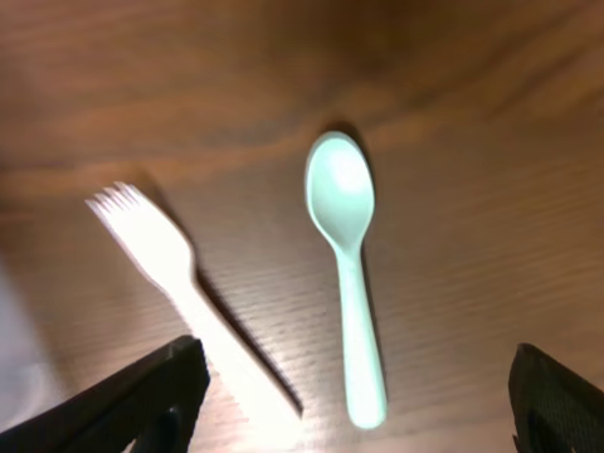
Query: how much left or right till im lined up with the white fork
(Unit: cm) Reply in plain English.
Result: 9.3 cm left, more or less.
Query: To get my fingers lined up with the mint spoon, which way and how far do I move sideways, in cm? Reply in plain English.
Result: Should be 0.4 cm left.
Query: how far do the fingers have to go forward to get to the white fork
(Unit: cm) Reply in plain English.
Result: 10.4 cm more.
